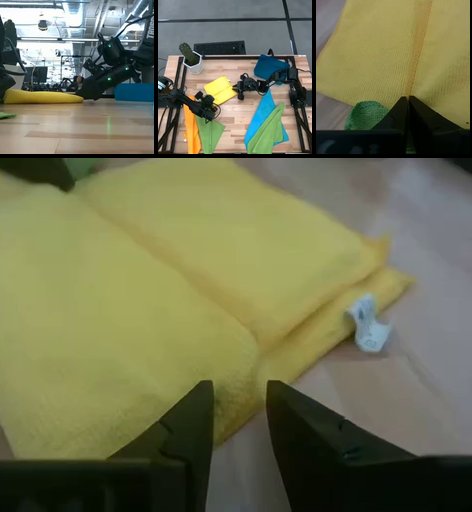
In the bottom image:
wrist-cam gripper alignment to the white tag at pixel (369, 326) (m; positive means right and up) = (+0.061, +0.010)
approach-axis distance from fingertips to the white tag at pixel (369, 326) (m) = 0.040
